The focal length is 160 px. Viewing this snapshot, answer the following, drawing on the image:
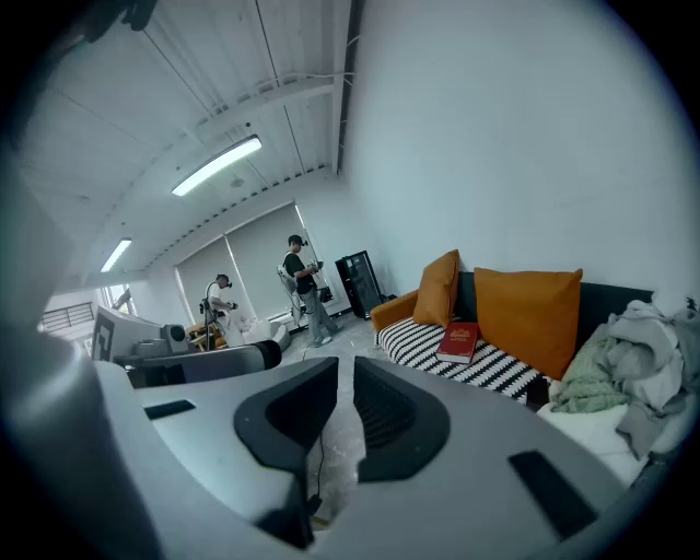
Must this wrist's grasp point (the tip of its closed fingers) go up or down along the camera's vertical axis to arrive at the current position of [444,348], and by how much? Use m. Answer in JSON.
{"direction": "down", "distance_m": 0.311}

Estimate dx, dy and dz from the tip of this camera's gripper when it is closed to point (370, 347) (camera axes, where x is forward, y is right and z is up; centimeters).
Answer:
(189.8, 26.1, -82.3)

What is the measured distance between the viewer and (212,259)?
10.020 ft

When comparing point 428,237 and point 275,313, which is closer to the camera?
point 428,237

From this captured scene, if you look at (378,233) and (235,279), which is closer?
(378,233)

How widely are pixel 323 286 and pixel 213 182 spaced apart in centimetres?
275.5

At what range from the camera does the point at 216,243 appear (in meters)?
3.047

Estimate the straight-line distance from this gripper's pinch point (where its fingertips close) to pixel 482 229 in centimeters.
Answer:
107.1

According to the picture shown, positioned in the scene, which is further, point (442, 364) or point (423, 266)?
point (423, 266)

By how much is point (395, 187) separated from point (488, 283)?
1300 mm

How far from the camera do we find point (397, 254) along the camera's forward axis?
84.25 inches

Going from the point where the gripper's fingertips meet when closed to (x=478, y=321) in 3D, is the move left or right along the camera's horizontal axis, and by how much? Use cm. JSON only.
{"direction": "right", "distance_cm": 71.0}

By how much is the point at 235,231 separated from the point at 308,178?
1928 millimetres

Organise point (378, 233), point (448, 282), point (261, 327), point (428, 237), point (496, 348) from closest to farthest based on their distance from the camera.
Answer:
1. point (496, 348)
2. point (448, 282)
3. point (428, 237)
4. point (378, 233)
5. point (261, 327)

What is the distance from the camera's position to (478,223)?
0.793 metres

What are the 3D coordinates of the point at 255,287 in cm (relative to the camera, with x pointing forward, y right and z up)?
(321.7, -200.3, -18.4)

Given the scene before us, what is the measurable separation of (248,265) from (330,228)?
1.906 meters

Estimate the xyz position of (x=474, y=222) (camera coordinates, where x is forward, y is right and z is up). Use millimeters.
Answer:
(824, 738, 333)

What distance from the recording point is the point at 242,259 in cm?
316.4

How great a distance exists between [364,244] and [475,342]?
106.82 inches

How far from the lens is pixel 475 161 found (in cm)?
62.6

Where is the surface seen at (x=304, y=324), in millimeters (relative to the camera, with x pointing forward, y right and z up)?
(3212, -921, -928)

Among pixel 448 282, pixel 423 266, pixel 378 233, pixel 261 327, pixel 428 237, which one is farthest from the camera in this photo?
pixel 261 327

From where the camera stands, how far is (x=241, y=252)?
10.331 ft

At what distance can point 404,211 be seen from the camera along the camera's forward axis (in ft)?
5.163

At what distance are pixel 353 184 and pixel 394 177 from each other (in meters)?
1.391

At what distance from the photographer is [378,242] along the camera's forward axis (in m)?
2.677
